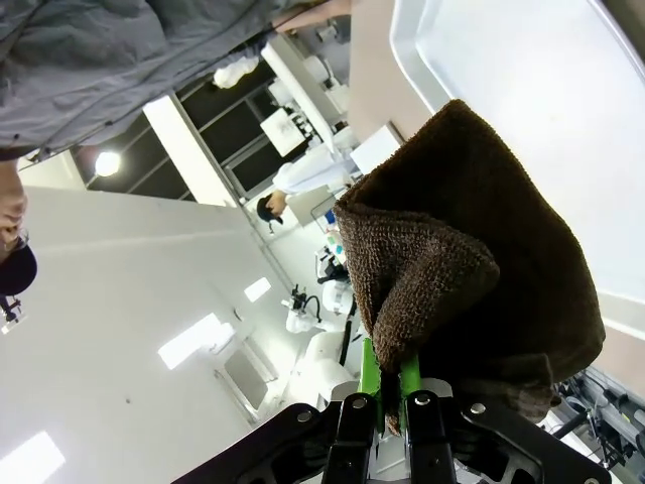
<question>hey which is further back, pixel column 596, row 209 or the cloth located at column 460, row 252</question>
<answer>pixel column 596, row 209</answer>
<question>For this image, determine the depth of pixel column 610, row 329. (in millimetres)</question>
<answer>around 300 mm</answer>
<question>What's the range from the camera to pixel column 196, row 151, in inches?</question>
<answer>around 234.7 in</answer>
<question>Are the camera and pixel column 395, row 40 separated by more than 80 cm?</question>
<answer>no</answer>
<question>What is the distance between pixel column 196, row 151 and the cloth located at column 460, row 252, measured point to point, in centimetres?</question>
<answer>around 647.1 cm</answer>
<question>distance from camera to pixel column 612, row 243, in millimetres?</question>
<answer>around 239 mm</answer>
